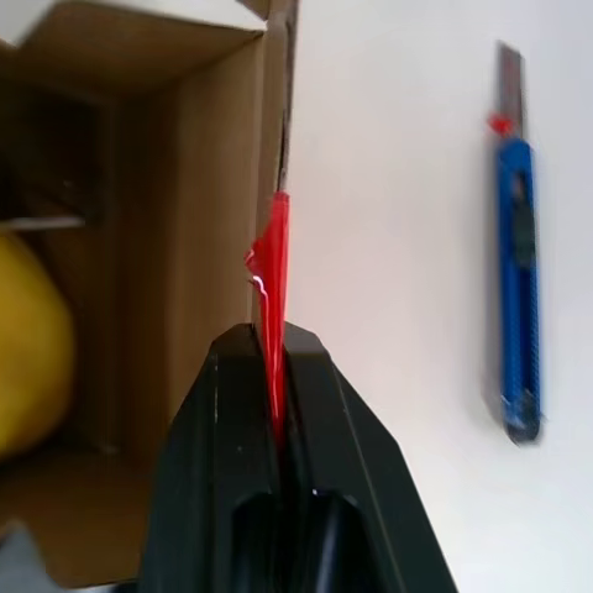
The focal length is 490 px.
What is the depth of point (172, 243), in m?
0.138
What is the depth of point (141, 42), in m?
0.114
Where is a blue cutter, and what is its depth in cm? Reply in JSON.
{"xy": [517, 179], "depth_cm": 19.3}
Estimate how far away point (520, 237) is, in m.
0.186
